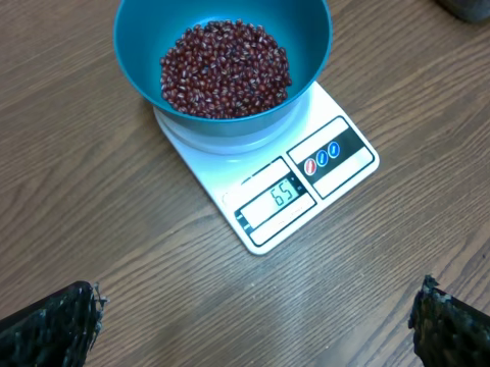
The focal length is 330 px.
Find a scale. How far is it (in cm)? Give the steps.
Pixel: (274, 173)
Edges: (203, 186), (330, 96)
Size in the image = √((330 - 203)² + (186 - 96)²) = 156 px
Physical size ≈ 15.1 cm
Depth = focal length · physical size / size in the image = 330 · 15.1 / 156 = 31.9 cm
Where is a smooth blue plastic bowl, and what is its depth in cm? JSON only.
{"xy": [153, 20], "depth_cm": 28.9}
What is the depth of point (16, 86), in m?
0.35
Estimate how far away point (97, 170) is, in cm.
32.2
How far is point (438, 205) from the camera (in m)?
0.32
